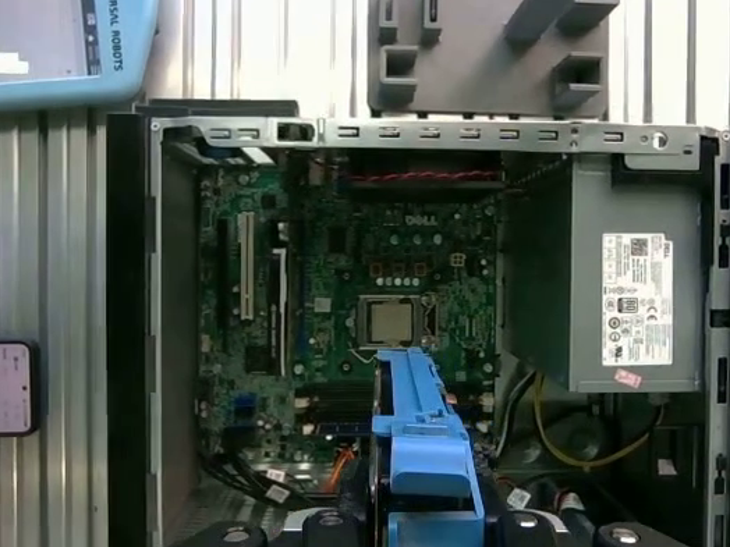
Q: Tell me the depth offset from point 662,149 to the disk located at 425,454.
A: -17.2 centimeters
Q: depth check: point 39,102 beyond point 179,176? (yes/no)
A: yes
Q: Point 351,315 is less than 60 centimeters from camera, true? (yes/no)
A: yes
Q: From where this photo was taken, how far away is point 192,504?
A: 42.4 centimeters
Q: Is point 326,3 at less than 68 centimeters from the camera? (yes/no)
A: yes
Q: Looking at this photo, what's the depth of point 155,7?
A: 42.5 centimeters
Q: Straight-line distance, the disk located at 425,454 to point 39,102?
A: 44.1 centimeters
